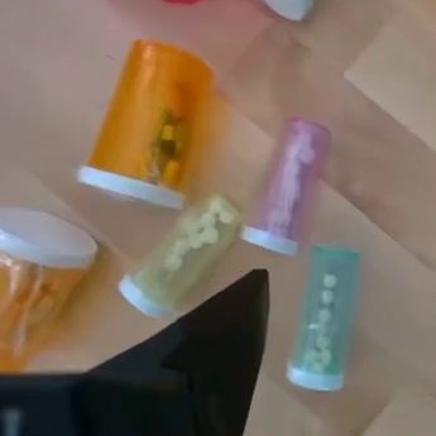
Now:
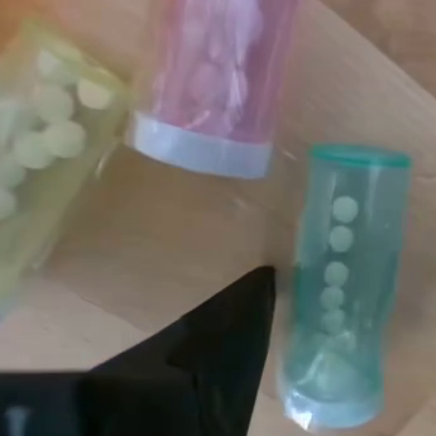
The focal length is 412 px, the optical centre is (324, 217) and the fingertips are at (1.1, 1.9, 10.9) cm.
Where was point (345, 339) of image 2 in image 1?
[325, 354]
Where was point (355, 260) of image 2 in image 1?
[334, 309]
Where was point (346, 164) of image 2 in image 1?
[330, 254]
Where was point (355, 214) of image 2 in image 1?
[335, 283]
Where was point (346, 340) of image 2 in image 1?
[326, 355]
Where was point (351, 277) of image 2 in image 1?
[332, 319]
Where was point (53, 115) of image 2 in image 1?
[207, 225]
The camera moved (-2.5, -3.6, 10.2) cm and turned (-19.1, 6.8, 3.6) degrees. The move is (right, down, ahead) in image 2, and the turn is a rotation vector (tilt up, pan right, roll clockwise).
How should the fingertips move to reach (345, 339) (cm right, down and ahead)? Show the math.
Same point in image 1: (325, 354)
Lens distortion: small
Corrected for the turn = (325, 354) rotated by (19.1, -6.8, -3.6) degrees = (281, 213)
Disparity in y = 213 − 339 = -126 px
Pixels from centre = 213 − 217 = -4 px
Depth = (focal length × move down − pixels from centre × move ahead) / disparity = (412 × (-3.6) − (-4) × 10.2) / (-126) = (-1483.2 − (-40.8)) / (-126) = -1442.4 / (-126) = 11.4 cm
Right of the camera = (x − centre x) × depth / focal length = (345 − 324) × 11.4 / 412 = 0.6 cm
Down from the camera = (y − centre y) × depth / focal length = (339 − 217) × 11.4 / 412 = 3.4 cm
From the fingertips = (right, down, depth) − fingertips = (0.6, 3.4, 11.4) − (1.1, 1.9, 10.9) = (-0.5, 1.5, 0.5) cm
Between the fingers? maybe
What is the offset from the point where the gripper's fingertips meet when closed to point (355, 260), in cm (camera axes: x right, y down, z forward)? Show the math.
Same point in image 1: (334, 309)
Lens distortion: small
Corrected for the turn = (334, 309) rotated by (19.1, -6.8, -3.6) degrees = (286, 171)
Disparity in y = 171 − 260 = -89 px
Pixels from centre = 171 − 217 = -46 px
Depth = (focal length × move down − pixels from centre × move ahead) / disparity = (412 × (-3.6) − (-46) × 10.2) / (-89) = (-1483.2 − (-469.2)) / (-89) = -1014 / (-89) = 11.4 cm
Right of the camera = (x − centre x) × depth / focal length = (355 − 324) × 11.4 / 412 = 0.9 cm
Down from the camera = (y − centre y) × depth / focal length = (260 − 217) × 11.4 / 412 = 1.2 cm
From the fingertips = (right, down, depth) − fingertips = (0.9, 1.2, 11.4) − (1.1, 1.9, 10.9) = (-0.2, -0.7, 0.5) cm
Between the fingers? maybe
